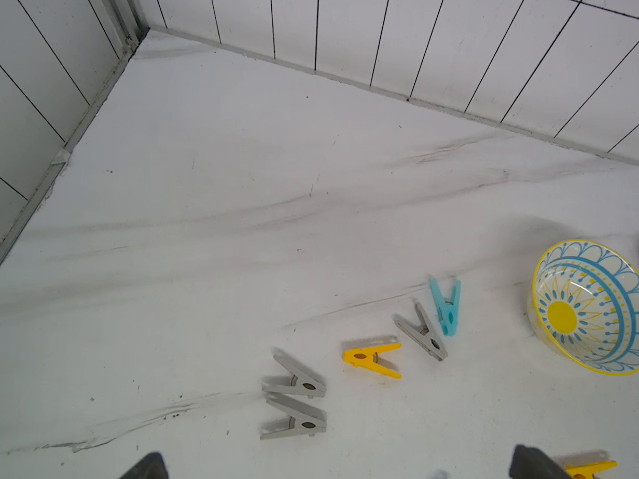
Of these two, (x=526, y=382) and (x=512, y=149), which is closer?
(x=526, y=382)

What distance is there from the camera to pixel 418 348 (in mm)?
331

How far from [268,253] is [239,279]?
0.039 meters

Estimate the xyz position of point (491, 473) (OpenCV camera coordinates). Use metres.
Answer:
(0.152, 0.193, 0.289)

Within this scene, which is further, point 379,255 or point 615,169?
point 615,169

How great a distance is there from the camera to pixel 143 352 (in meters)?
0.313

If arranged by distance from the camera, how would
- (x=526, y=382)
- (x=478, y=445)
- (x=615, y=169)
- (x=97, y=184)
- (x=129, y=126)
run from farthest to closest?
(x=615, y=169) → (x=129, y=126) → (x=97, y=184) → (x=526, y=382) → (x=478, y=445)

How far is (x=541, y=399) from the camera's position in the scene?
0.319 m

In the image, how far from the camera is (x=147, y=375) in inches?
11.98

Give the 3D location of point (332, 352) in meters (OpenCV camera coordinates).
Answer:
(0.013, 0.101, 0.324)

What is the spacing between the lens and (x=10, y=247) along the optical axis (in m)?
0.384

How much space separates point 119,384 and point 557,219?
1.609 ft

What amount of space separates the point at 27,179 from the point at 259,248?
280 mm

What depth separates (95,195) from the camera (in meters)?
0.376

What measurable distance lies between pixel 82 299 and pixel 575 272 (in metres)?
0.486

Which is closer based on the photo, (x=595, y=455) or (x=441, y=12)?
(x=595, y=455)

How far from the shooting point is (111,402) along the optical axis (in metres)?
0.294

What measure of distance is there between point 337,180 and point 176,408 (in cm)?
27.1

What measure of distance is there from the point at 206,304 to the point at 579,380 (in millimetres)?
372

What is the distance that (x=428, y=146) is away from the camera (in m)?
0.439

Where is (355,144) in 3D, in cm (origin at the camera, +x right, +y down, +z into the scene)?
(4.5, -10.7, 43.2)

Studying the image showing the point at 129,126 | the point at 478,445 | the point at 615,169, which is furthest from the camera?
the point at 615,169

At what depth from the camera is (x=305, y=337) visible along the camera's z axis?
1.076 feet
